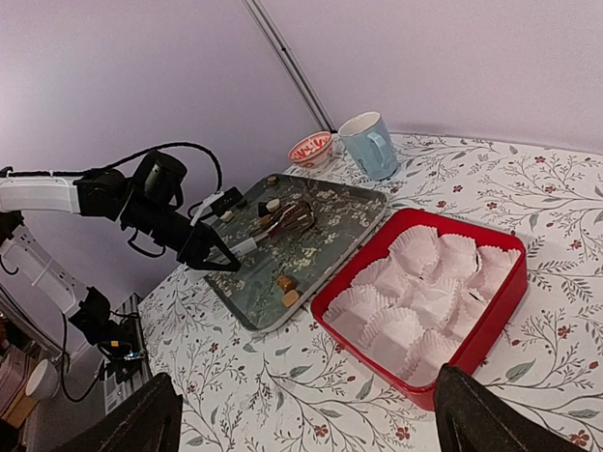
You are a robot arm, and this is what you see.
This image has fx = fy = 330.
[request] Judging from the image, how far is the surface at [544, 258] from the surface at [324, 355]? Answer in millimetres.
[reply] They're about 283 mm apart.
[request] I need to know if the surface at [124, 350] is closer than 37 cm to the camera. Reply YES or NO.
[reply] NO
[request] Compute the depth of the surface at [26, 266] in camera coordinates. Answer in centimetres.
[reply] Approximately 44.0 cm.
